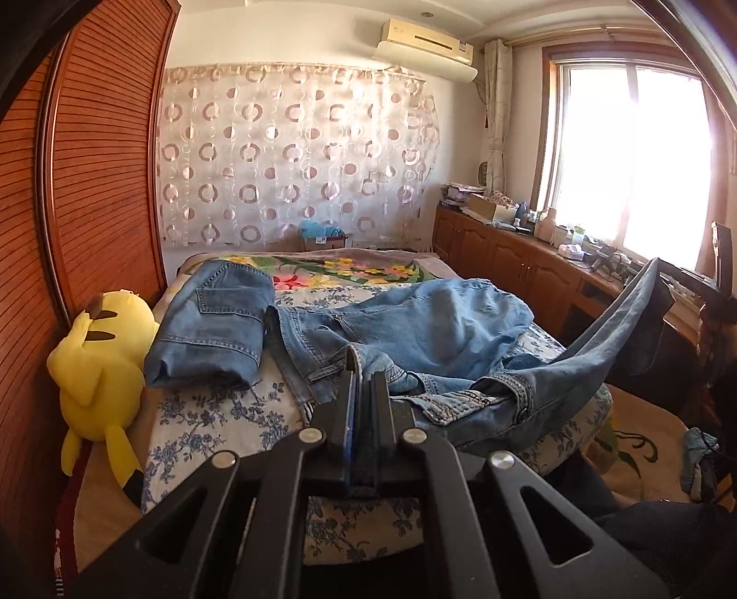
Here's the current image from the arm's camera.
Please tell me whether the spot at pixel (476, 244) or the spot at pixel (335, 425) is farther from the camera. Of the spot at pixel (476, 244) and the spot at pixel (335, 425), the one sitting further away is the spot at pixel (476, 244).
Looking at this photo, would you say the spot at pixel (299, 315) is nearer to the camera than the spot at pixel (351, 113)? Yes
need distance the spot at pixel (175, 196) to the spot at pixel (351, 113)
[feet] A straight line from the spot at pixel (175, 196) to the spot at pixel (351, 113) would be 4.8 ft long.
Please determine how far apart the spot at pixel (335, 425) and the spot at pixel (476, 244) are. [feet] The estimated distance from the spot at pixel (476, 244) to the spot at pixel (335, 425) is 7.0 ft.
